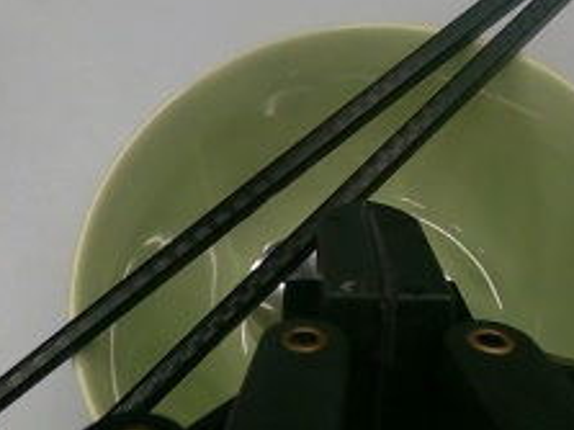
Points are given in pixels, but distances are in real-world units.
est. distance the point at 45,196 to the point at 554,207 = 176 mm
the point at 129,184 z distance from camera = 131 mm
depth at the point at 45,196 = 214 mm
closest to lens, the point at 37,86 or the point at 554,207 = the point at 554,207
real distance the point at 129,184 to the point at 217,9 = 151 mm
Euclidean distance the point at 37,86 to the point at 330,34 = 156 mm
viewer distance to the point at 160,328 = 131 mm
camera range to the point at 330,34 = 141 mm
